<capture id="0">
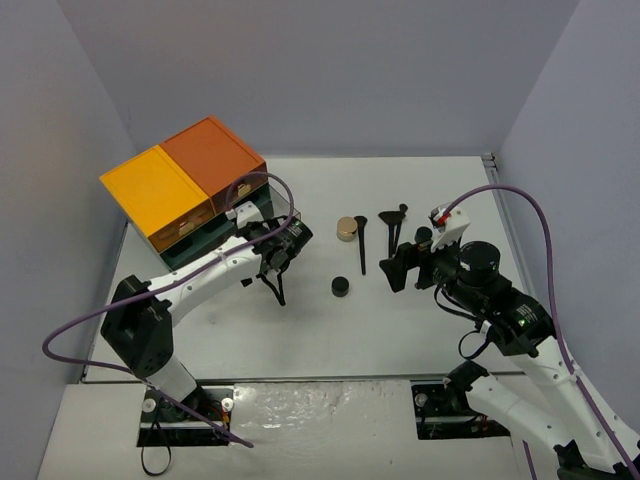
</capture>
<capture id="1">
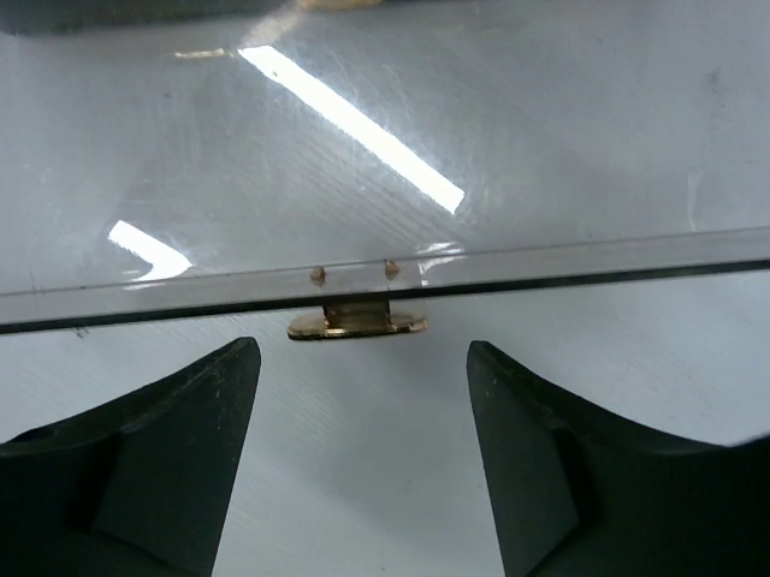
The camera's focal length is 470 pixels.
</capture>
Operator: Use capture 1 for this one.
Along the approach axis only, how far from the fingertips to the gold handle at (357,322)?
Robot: 2.6 inches
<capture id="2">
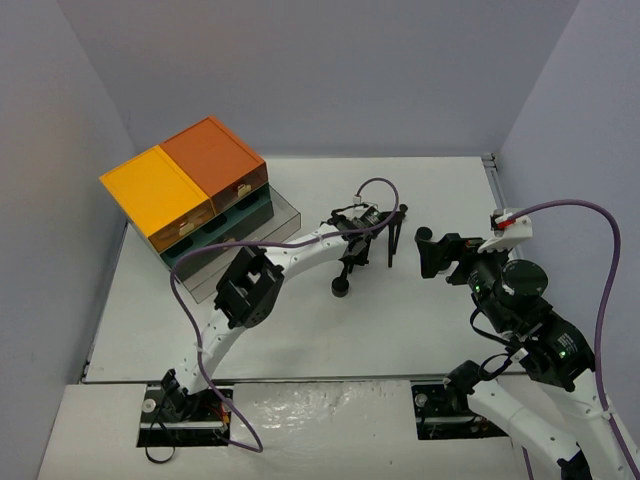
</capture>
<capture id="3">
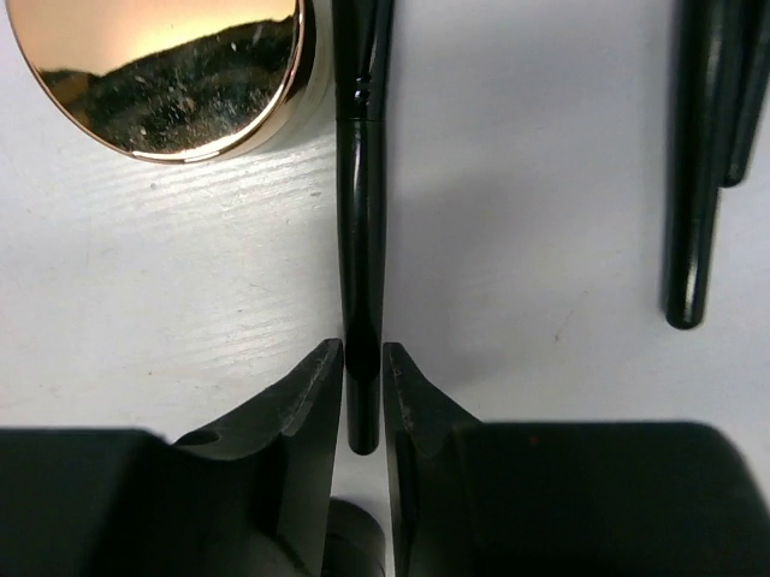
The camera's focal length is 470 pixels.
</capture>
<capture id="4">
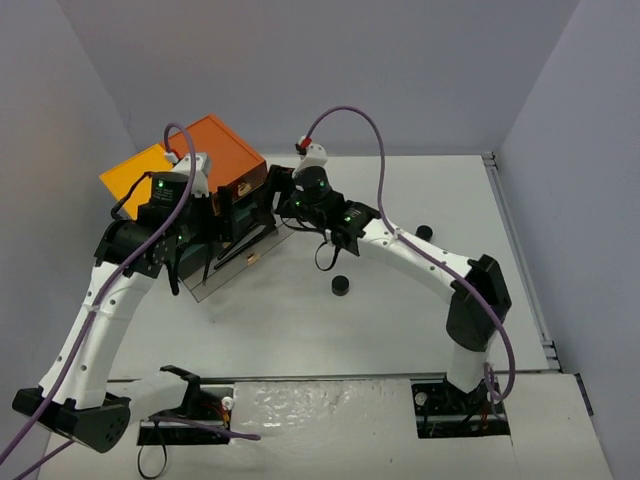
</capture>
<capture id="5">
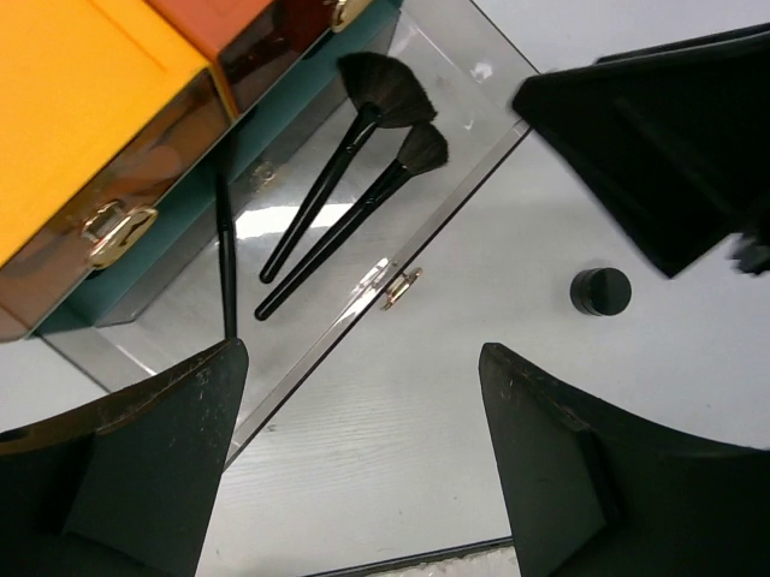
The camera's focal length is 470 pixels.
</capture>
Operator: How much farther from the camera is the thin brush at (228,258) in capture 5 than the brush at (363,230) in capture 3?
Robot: 10.1 inches
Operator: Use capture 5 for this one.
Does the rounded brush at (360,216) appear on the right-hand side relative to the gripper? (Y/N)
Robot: N
